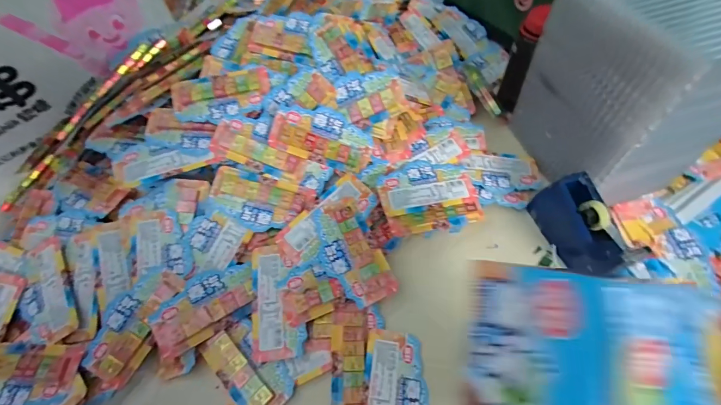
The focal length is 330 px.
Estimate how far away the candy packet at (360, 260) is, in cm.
45.1
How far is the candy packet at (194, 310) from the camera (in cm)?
43.9
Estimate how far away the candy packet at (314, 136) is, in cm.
48.2
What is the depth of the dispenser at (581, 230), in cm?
44.2
